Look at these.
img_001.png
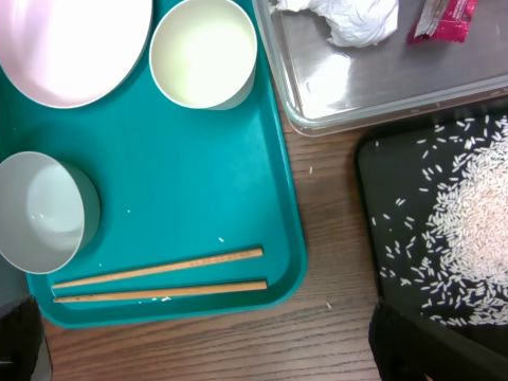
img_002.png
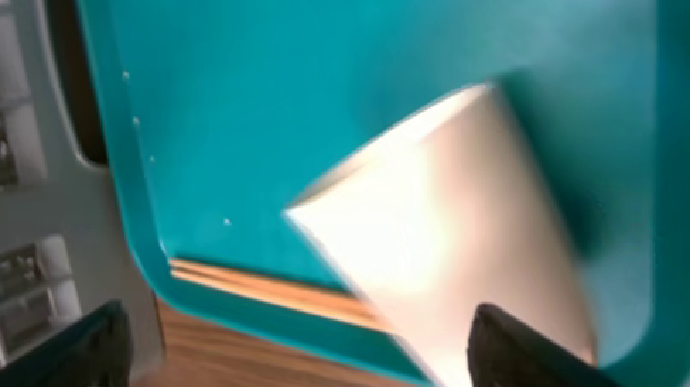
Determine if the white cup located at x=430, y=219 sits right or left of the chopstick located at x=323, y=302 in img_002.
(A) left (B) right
(B) right
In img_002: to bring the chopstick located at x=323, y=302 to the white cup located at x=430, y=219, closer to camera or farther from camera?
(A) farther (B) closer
(B) closer
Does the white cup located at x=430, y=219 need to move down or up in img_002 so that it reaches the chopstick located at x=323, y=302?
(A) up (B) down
(B) down
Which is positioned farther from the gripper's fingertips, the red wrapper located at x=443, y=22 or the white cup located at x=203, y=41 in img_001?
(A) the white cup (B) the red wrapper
(B) the red wrapper
